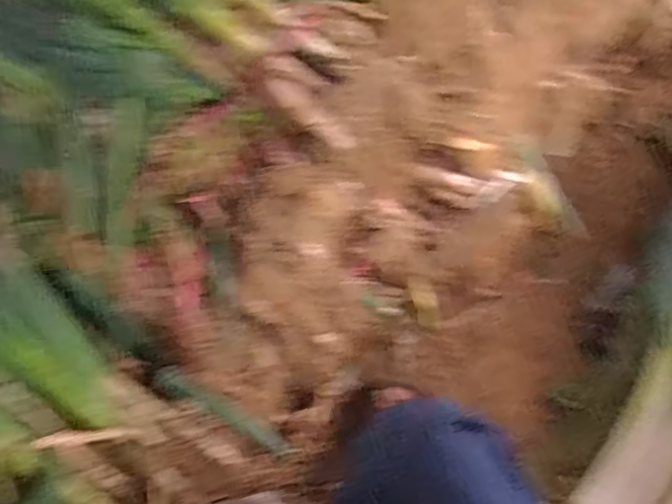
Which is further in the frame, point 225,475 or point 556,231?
point 556,231

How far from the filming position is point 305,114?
30.72 inches

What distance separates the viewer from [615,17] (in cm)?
125.9

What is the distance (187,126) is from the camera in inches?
32.14

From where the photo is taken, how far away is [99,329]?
33.54 inches

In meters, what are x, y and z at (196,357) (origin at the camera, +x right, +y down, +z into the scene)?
(-0.204, 0.155, 0.841)

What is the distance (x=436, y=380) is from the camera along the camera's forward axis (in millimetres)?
951

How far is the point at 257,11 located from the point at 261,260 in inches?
13.31

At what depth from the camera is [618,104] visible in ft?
4.204

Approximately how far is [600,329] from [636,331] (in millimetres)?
71

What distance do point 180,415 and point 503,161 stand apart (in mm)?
662

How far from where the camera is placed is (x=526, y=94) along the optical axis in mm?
1038

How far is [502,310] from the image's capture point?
1.094 m

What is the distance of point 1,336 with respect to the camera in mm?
784

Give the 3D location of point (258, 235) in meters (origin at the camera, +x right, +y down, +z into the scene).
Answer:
(-0.111, -0.024, 0.821)

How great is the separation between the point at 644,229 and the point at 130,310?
96.4 cm

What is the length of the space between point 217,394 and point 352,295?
266 mm

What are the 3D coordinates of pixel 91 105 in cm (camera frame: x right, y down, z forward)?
(-34.7, -20.8, 81.4)

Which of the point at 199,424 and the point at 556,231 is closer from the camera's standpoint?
the point at 199,424

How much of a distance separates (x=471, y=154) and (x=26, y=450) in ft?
2.368

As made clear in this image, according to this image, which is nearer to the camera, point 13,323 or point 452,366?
point 13,323
